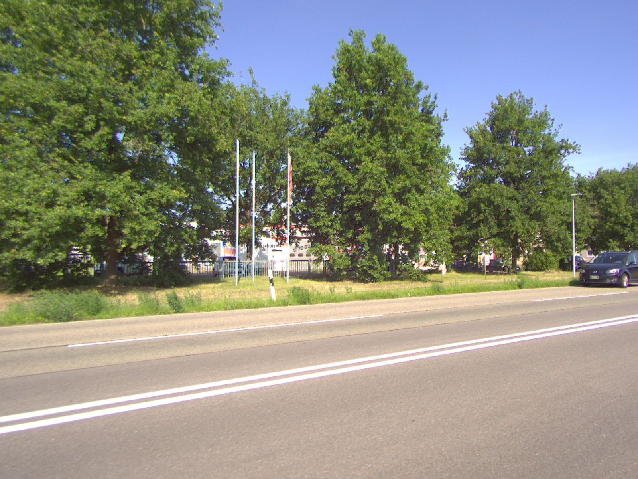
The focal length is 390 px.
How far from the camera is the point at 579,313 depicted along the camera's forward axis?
8.69m

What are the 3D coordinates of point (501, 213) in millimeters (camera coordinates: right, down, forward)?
(13546, -1829, 29167)

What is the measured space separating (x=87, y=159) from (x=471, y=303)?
14.2 meters

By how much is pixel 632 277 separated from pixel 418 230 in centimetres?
992

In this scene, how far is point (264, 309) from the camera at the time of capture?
9.94 metres

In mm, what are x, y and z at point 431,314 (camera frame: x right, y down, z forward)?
(2537, 1621, 8807)

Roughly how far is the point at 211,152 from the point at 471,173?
2330cm

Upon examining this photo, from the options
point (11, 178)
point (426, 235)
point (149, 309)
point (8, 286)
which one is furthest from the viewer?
point (426, 235)

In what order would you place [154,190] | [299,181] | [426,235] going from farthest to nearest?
[299,181], [426,235], [154,190]

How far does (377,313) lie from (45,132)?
12655 millimetres

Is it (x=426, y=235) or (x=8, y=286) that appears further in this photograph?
(x=426, y=235)

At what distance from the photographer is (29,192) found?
12.1 metres

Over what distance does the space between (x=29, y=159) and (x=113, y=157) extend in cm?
252

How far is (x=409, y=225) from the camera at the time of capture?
792 inches

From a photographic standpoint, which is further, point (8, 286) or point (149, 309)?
point (8, 286)

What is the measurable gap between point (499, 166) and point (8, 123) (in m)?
28.8

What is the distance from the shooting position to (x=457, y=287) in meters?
15.5

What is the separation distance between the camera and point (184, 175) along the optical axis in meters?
18.1

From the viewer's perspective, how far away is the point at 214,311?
1011 cm

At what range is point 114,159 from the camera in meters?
14.9

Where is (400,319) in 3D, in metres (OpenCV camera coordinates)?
(1.71, 1.61, 8.22)

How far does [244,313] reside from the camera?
9.29 meters

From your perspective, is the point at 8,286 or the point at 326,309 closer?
the point at 326,309
